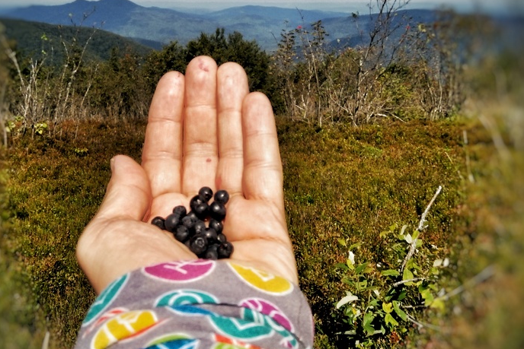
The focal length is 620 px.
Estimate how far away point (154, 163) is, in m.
0.29
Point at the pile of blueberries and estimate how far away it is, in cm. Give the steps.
Pixel: (200, 224)
Edges: (177, 206), (231, 252)
Size in pixels = √((231 − 177)² + (252 − 206)²) = 71 px
Real size ≈ 3.1 cm
Distance = focal length × real size ÷ size in pixels = 620 × 3.1 ÷ 71 = 27.1 cm
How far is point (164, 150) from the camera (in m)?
0.29
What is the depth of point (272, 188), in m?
0.28
